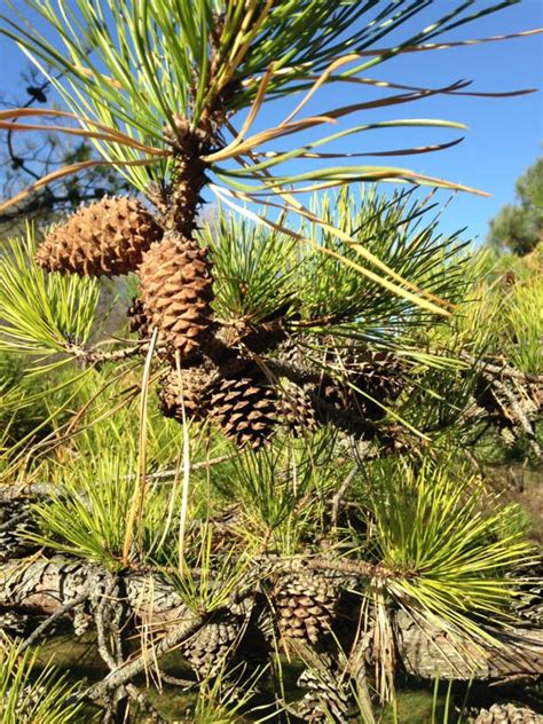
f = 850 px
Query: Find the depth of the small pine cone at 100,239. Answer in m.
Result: Depth: 0.469 m.
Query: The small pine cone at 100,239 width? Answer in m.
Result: Best guess: 0.041 m.
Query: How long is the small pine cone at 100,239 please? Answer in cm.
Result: My estimate is 6.9 cm.
